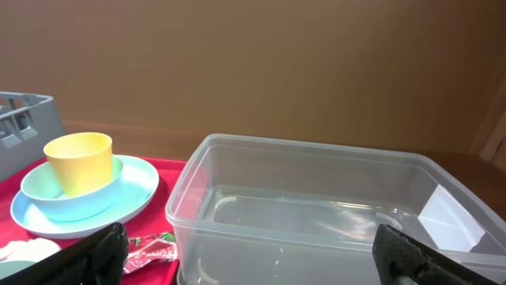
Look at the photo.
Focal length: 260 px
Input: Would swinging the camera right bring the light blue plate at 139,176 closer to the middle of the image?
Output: no
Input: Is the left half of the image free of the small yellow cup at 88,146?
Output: no
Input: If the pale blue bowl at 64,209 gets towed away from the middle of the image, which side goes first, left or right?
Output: left
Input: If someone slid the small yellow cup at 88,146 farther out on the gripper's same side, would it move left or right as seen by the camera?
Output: left
